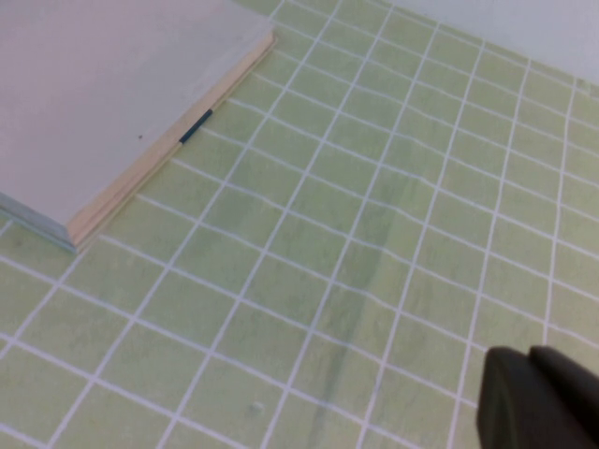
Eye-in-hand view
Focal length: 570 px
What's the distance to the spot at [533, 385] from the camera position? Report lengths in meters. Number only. 0.10
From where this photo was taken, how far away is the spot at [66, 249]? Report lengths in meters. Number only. 0.34
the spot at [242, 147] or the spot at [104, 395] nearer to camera spot at [104, 395]
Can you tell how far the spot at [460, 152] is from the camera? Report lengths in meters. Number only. 0.46
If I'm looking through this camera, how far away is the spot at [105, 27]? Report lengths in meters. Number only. 0.42
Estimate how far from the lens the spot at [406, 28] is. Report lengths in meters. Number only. 0.54
